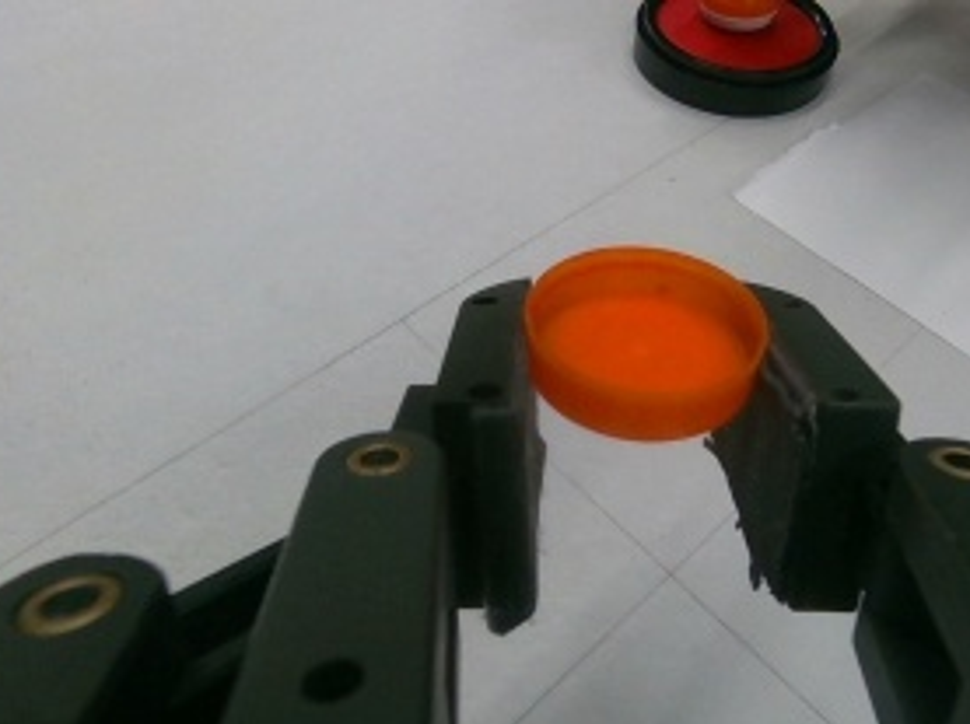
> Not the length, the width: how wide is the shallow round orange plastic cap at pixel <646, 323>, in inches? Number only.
1.2
